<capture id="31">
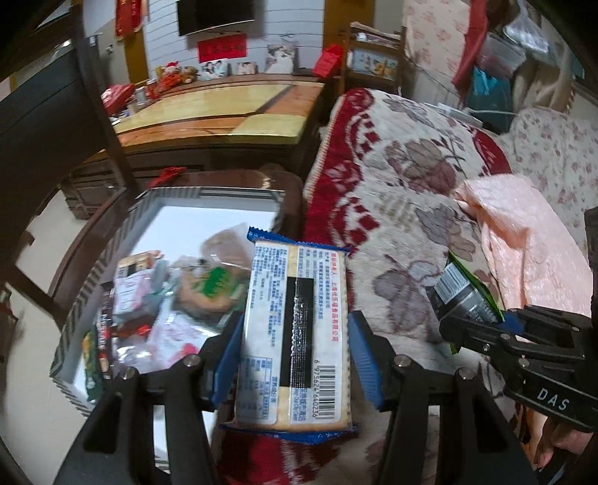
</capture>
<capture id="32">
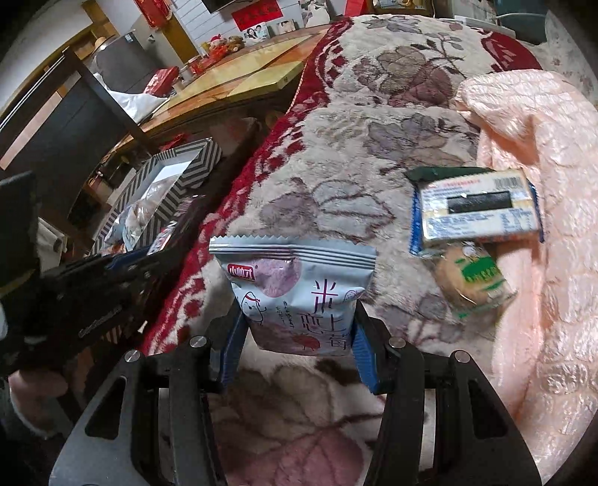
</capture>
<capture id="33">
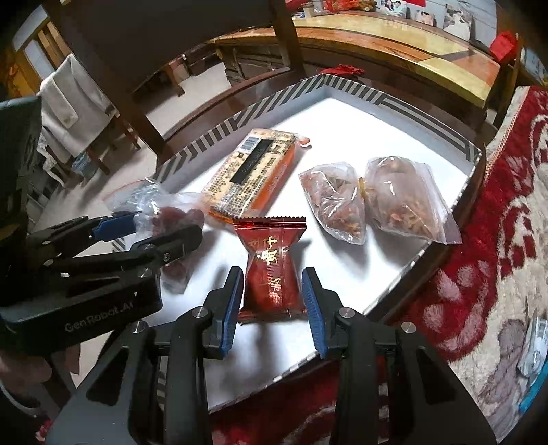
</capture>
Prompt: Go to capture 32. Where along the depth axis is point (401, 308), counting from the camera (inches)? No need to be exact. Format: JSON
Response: {"answer_in": 6}

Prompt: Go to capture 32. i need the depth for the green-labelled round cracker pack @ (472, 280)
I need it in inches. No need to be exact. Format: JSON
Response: {"answer_in": 5}

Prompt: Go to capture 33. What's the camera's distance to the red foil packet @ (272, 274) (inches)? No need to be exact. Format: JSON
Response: {"answer_in": 5}

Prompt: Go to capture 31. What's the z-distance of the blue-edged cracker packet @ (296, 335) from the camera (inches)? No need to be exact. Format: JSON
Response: {"answer_in": 4}

